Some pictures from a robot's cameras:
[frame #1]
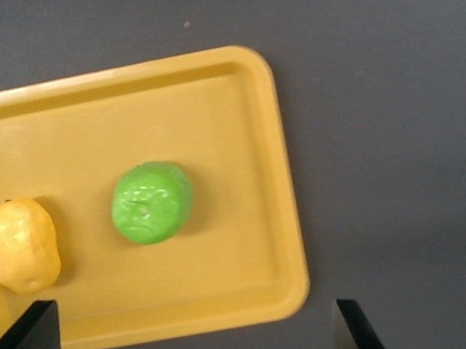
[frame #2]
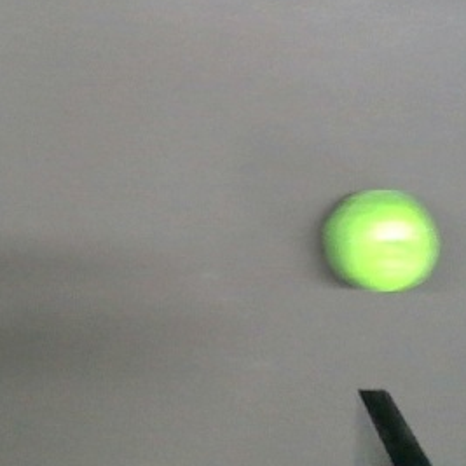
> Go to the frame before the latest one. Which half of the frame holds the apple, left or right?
left
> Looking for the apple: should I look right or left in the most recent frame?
right
